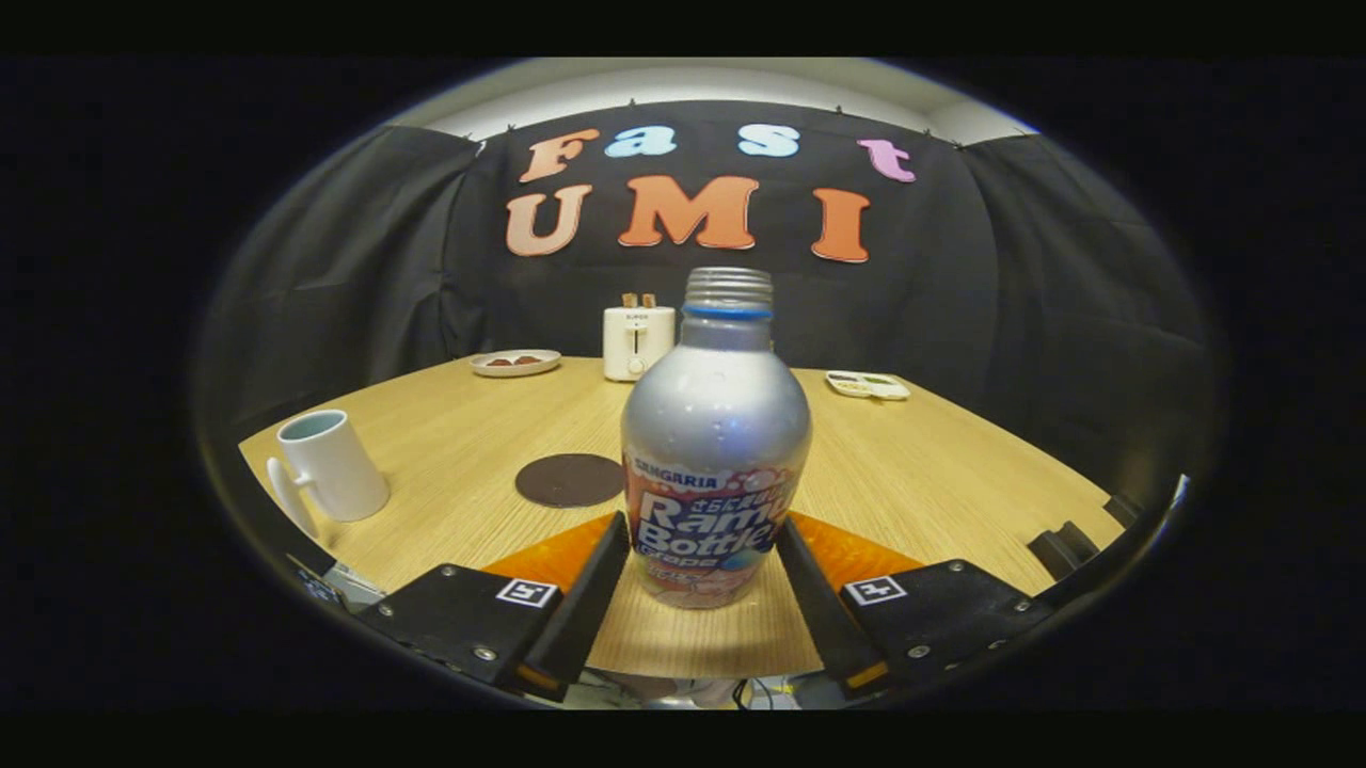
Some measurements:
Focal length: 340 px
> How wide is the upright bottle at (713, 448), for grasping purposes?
Around 62 millimeters.
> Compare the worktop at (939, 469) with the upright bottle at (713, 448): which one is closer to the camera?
The upright bottle.
